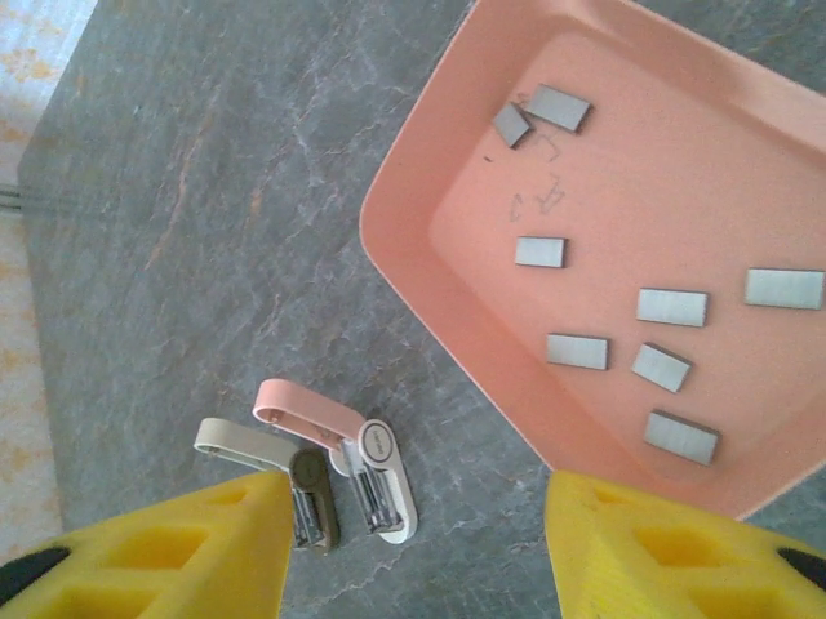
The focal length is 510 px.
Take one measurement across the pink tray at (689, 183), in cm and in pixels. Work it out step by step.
Actual span: about 14.1 cm
Edge pixels: (536, 450), (731, 53)
Span in pixels = sqrt((731 - 536)^2 + (450 - 53)^2) = 442 px
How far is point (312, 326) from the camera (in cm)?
32.1
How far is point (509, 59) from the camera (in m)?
0.213
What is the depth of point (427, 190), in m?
0.243
